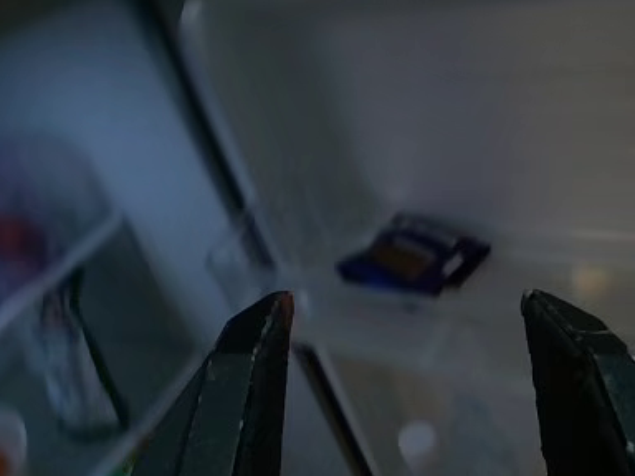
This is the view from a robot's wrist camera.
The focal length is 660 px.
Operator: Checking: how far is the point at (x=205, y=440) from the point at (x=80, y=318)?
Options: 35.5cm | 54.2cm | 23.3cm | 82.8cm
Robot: 54.2cm
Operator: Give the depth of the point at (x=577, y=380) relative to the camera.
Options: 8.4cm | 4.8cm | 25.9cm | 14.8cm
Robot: 8.4cm
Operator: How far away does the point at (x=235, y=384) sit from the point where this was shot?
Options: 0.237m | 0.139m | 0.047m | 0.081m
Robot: 0.081m
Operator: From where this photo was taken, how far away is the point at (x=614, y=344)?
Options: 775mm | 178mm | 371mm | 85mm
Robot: 85mm
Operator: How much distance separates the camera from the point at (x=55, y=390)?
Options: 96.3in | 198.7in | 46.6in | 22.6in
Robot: 22.6in
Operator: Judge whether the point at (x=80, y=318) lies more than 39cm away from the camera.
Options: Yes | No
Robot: Yes
